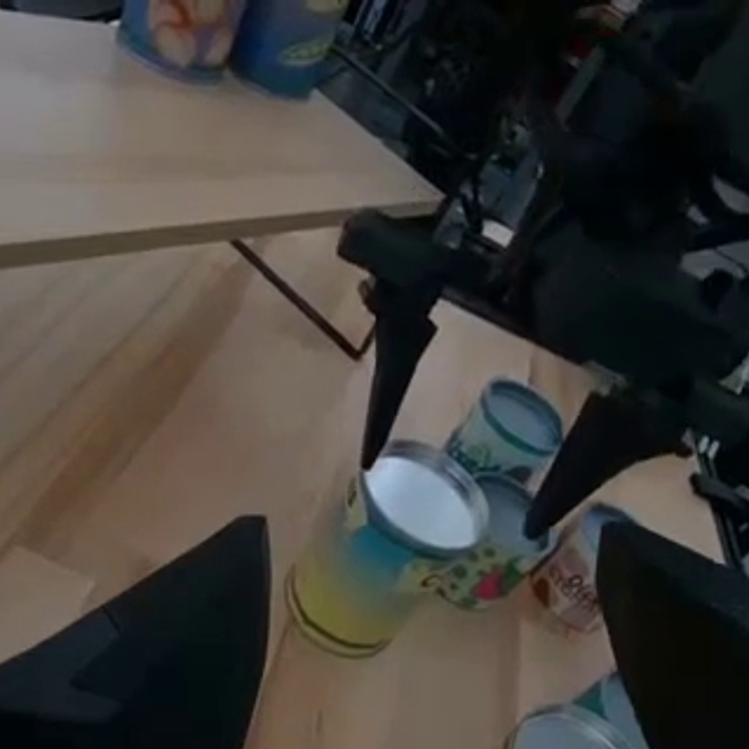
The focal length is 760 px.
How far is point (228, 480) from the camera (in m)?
0.449
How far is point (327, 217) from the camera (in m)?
0.421
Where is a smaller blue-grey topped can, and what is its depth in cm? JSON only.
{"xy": [508, 435], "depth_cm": 46.6}
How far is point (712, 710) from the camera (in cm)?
7.9
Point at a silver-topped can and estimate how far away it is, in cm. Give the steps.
Position in the image: (482, 576)
Edge pixels: (469, 609), (525, 492)
Size in the image = √((525 − 469)² + (609 − 492)²) = 130 px
True size ≈ 7.9 cm
Depth = focal length × true size / size in the image = 760 × 7.9 / 130 = 46.2 cm
